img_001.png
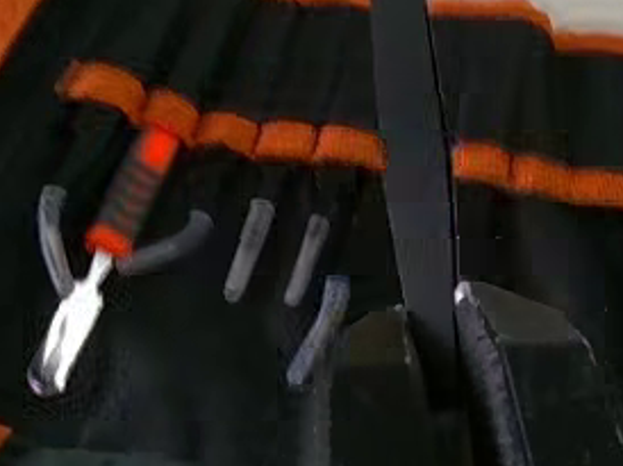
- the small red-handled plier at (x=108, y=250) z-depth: 19cm.
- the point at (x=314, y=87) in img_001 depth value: 22cm.
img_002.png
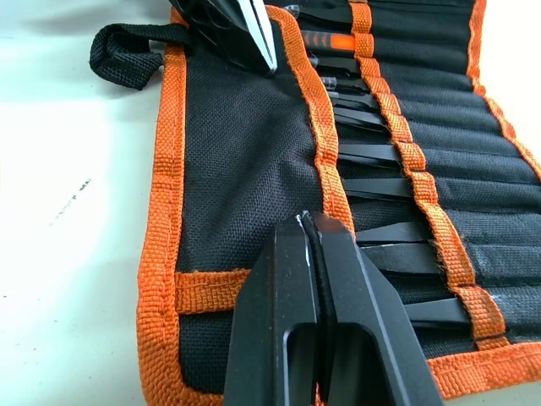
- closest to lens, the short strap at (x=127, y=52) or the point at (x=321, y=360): The point at (x=321, y=360).
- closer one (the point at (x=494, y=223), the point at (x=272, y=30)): The point at (x=494, y=223).
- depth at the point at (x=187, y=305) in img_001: 18cm.
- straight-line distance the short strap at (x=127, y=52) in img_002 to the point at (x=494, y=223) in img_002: 16cm.
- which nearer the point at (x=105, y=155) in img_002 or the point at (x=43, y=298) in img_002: The point at (x=43, y=298) in img_002.
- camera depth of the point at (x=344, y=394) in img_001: 7cm.
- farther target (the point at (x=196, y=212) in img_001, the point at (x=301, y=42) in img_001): The point at (x=301, y=42) in img_001.
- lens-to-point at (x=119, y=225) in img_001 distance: 19cm.
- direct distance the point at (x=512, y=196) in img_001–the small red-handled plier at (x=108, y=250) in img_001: 9cm.
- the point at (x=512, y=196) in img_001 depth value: 20cm.
